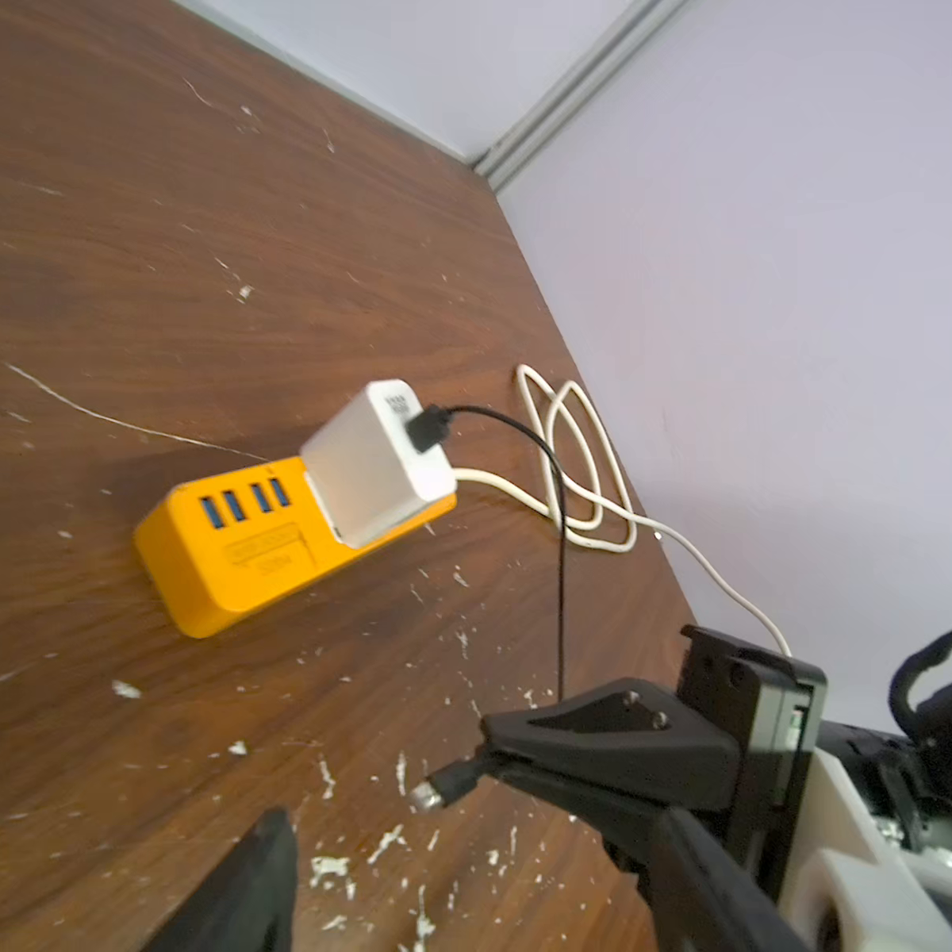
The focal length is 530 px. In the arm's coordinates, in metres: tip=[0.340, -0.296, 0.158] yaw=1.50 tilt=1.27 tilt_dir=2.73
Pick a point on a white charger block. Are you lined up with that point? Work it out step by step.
White charger block: pixel (374, 481)
Where the gripper would land if lowered vertically: (156, 879)
Offset right in the picture ≈ 0.018 m
Offset up in the picture ≈ 0.126 m
Picture right, in the arm's axes = (cos(yaw), sin(yaw)) = (cos(1.50), sin(1.50)) = (0.071, 0.997)
Picture up, in the arm's axes = (-sin(yaw), cos(yaw)) = (-0.997, 0.071)
Move = offset right × picture right + offset up × picture up = 0.018 × (0.071, 0.997) + 0.126 × (-0.997, 0.071) = (-0.124, 0.027) m
New position = tip + move = (0.340, -0.296) + (-0.124, 0.027) = (0.216, -0.269) m
Length of the move = √((-0.124)² + 0.027²) = 0.127 m
Lined up (within 0.02 m)? 0.127 ≥ 0.02, so no
